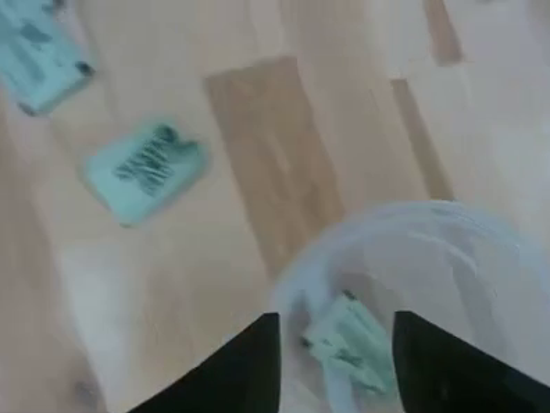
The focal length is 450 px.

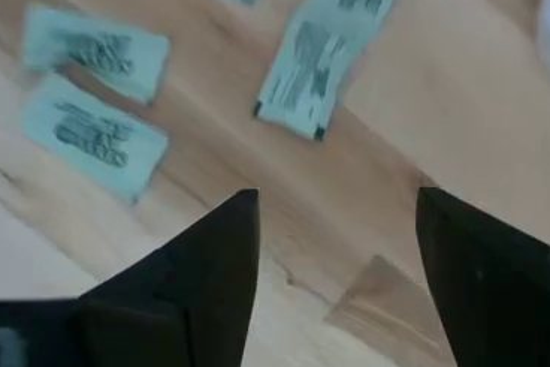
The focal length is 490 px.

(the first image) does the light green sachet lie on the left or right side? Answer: Left.
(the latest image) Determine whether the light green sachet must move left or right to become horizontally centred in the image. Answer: Right.
